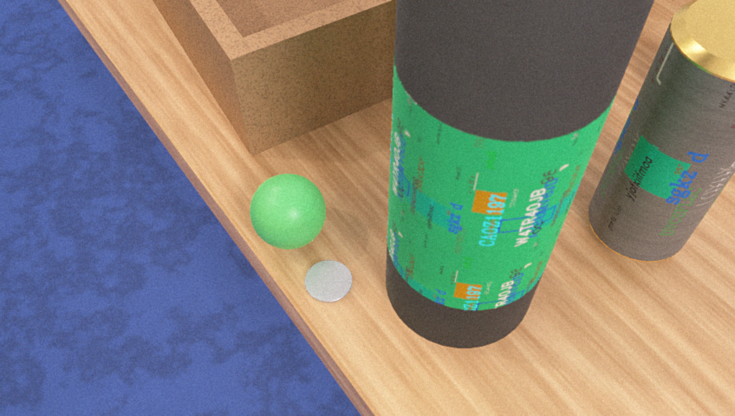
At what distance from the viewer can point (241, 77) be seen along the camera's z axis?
1.152 feet

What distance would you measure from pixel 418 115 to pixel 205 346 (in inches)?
41.98

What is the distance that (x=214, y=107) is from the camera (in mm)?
424

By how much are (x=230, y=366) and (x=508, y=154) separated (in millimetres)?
1051

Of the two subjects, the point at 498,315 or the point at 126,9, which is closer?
the point at 498,315

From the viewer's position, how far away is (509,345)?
32.7 centimetres

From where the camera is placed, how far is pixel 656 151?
29.4 centimetres

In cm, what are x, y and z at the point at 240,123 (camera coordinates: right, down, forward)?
(-7.3, -4.9, 38.6)

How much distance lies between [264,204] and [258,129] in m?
0.07

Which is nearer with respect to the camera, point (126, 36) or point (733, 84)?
point (733, 84)

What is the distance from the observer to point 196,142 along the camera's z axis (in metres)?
0.41

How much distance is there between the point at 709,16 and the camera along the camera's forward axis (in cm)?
26.6

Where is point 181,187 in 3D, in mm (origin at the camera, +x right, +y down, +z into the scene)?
(-394, -43, 1415)

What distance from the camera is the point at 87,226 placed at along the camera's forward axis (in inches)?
53.37

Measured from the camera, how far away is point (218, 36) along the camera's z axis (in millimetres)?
350

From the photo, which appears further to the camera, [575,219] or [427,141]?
[575,219]

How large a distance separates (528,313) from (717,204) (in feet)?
0.44

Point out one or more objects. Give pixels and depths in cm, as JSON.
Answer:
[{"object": "coin", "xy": [328, 281], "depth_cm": 34.6}]
